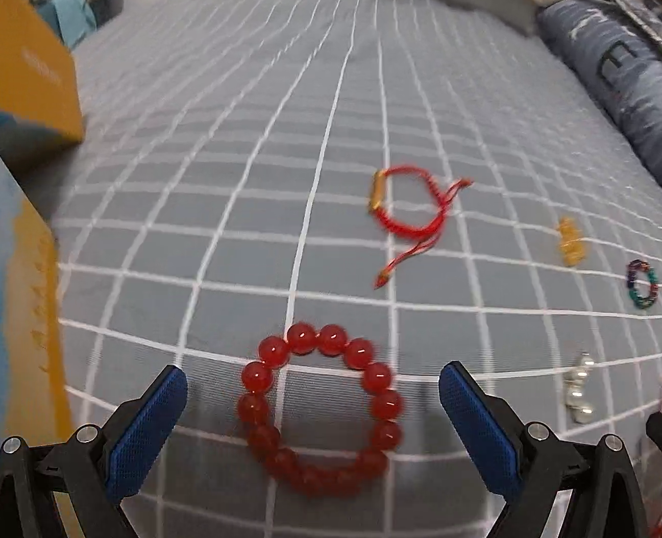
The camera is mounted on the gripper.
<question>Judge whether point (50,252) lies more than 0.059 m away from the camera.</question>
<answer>yes</answer>
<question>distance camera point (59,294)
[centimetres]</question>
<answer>14.1</answer>
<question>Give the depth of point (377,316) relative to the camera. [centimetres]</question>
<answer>15.1</answer>
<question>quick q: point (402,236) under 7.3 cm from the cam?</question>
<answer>no</answer>
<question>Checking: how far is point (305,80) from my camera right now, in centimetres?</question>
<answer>32.6</answer>
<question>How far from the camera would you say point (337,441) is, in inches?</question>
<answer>4.6</answer>
